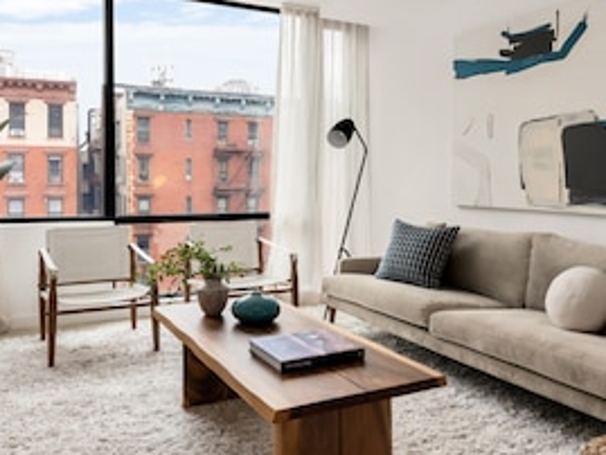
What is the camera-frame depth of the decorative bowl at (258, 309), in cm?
283.4
